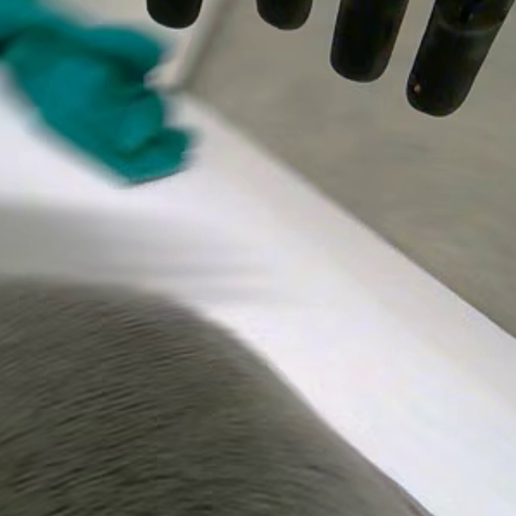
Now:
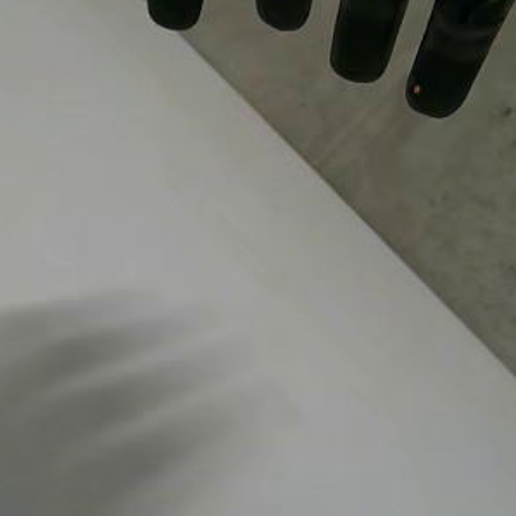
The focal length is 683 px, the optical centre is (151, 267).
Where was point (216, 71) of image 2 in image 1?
[423, 265]
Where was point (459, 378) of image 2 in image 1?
out of view
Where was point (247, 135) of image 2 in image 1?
[479, 340]
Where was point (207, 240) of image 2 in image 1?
[497, 494]
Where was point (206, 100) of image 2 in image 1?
[429, 305]
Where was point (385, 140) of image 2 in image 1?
out of view
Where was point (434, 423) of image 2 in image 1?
out of view
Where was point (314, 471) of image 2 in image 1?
out of view
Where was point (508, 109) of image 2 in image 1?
out of view
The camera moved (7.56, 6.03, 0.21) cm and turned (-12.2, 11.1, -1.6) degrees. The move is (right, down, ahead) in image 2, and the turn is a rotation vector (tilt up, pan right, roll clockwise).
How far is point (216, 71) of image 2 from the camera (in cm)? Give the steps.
In image 1: (423, 265)
Lens distortion: small
Corrected for the turn = (423, 265) rotated by (12.2, -11.1, 1.6) degrees = (285, 127)
Disparity in x = 285 - 216 = 69 px
Pixels from centre = 285 - 151 = 134 px
Depth = (focal length * move right - pixels from centre * move ahead) / disparity = (683 * 7.56 - 134 * 0.21) / 69 = (5163.48 - 28.14) / 69 = 5135.34 / 69 = 74.4 cm
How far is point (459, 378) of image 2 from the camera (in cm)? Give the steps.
In image 1: out of view, so can't triangulate
Depth by eye ~ 49.8 cm
